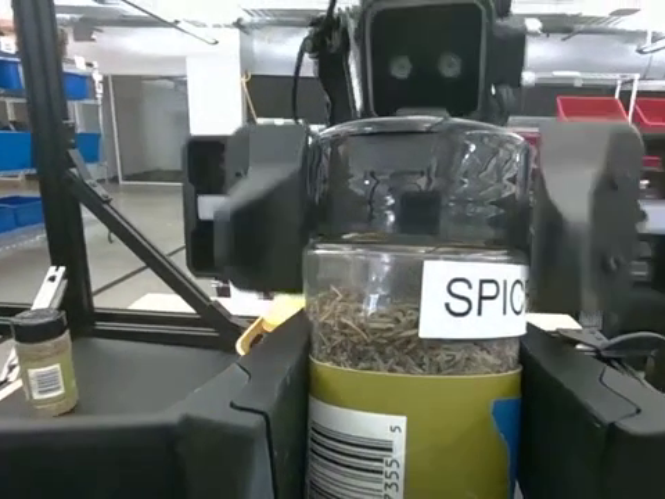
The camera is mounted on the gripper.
the spice jar @ (416, 318) camera range (inches) ... 2.9
the spot at (439, 291) z-depth (inches) ... 2.9
sensor-to-spot at (649, 46) distance (inches) ... 163.0
the spot at (409, 291) z-depth (inches) ... 2.9
the spot at (650, 390) depth value (inches) ... 2.5
